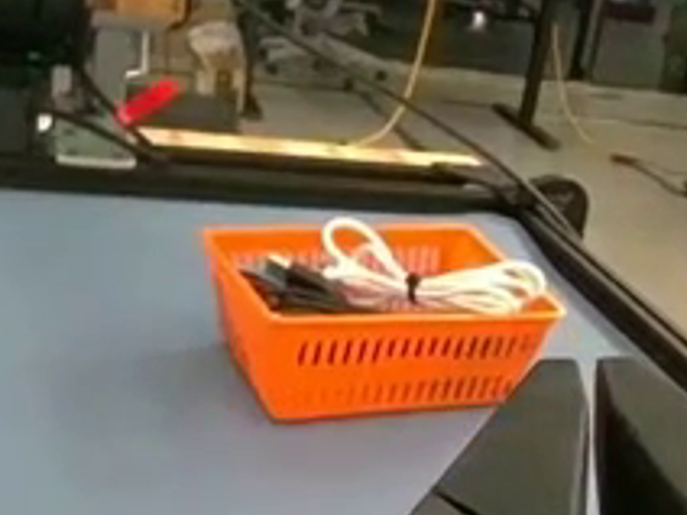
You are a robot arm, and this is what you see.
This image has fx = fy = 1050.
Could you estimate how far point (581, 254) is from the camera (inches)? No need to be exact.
28 in
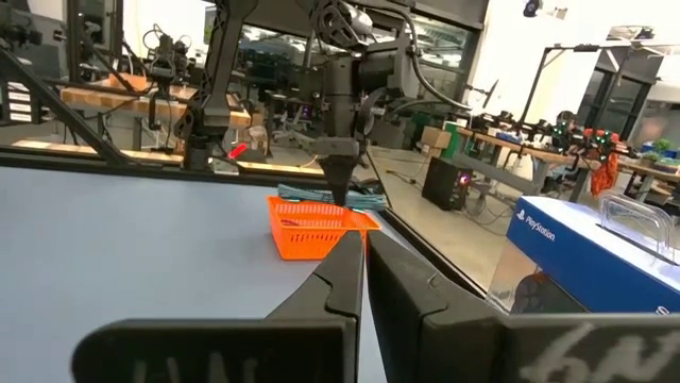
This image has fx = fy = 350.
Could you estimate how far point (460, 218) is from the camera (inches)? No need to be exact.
128 in
